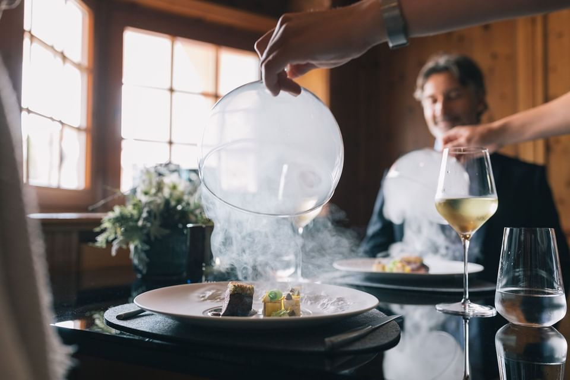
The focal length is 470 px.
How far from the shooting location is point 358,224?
4.24 meters

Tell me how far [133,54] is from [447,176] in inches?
100

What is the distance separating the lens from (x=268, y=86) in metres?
0.84

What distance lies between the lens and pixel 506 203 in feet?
7.81

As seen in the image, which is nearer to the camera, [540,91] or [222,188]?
[222,188]

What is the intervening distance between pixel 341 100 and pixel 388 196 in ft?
7.48

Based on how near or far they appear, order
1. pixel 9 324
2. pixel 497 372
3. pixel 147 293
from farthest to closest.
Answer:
pixel 147 293, pixel 497 372, pixel 9 324

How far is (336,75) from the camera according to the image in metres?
3.97

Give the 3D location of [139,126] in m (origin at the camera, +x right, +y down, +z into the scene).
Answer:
(-0.92, -0.40, 2.96)

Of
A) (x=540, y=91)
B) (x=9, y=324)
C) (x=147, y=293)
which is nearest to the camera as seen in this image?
(x=9, y=324)

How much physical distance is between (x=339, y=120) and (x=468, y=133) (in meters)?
2.65

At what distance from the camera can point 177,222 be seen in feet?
4.10

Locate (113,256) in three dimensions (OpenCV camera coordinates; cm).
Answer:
(-69, 27, 188)

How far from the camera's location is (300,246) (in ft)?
3.89

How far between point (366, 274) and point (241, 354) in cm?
69

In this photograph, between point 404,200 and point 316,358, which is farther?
point 404,200

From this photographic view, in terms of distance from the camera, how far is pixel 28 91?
2.18 m

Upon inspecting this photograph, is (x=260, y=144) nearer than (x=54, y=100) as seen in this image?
Yes

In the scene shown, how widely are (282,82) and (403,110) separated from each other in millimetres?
3609

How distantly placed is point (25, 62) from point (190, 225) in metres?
1.54

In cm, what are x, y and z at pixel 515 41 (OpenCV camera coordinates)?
(175, -113, 355)

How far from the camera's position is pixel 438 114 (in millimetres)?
2582

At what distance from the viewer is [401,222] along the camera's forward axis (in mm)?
2350
